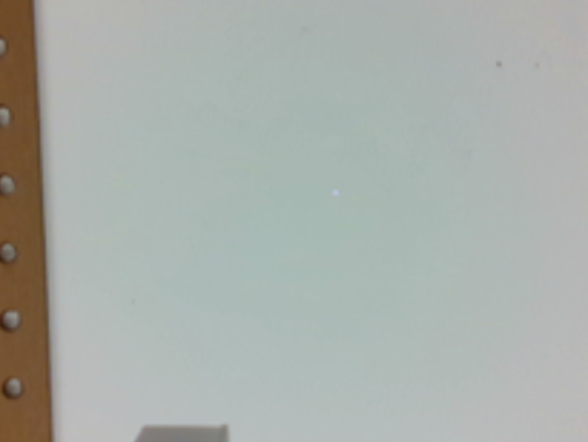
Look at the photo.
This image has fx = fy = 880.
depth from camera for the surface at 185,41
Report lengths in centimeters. 32cm
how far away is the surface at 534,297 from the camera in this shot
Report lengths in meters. 0.33m
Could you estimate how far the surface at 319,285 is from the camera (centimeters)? 33cm
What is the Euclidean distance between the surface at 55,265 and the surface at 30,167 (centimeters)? 4cm
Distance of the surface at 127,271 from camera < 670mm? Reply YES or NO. YES
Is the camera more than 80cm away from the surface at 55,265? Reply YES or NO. NO
